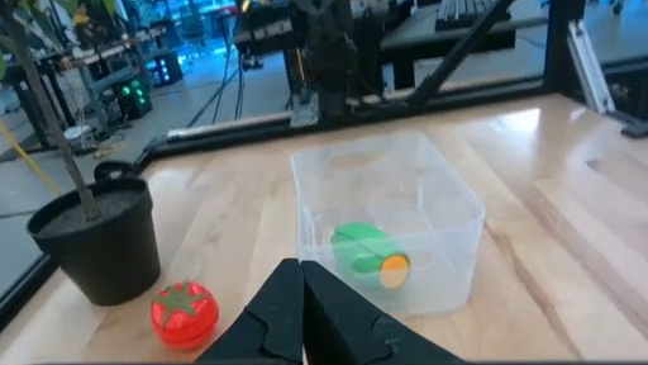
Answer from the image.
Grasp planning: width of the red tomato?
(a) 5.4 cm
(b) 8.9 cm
(a)
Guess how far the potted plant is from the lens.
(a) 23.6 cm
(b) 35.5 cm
(b)
